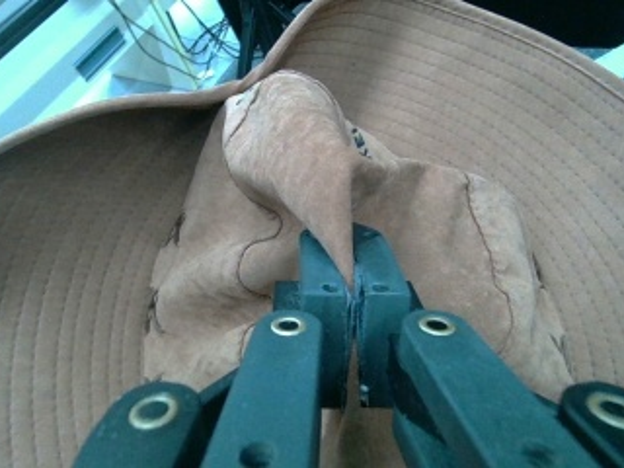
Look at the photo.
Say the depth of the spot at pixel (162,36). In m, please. ~1.527 m.
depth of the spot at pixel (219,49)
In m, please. ~1.712 m.
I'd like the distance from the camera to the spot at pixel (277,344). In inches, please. ~2.7 in.
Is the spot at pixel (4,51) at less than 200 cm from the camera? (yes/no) Yes.
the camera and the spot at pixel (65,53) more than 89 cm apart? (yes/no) Yes.
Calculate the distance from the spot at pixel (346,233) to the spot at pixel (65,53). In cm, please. ~150.4 cm.
